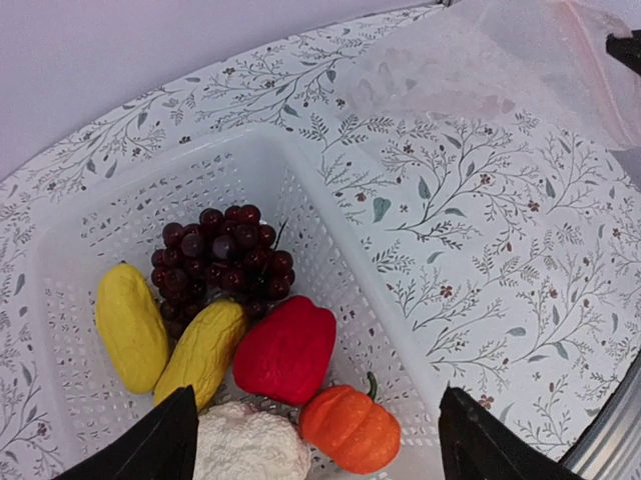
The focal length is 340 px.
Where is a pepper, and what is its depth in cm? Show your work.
Pixel: (281, 362)
Edge pixels: (246, 335), (329, 361)
Apparent size = sqrt((329 - 246)^2 + (361 - 335)^2) = 87 px
Actual size ≈ 6.5 cm
Distance = focal length * actual size / apparent size = 340 * 6.5 / 87 = 25.4 cm
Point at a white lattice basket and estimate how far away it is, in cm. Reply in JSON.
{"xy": [112, 224], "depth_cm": 27.6}
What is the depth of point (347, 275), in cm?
24.4
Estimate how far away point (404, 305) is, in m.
0.324
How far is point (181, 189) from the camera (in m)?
0.289
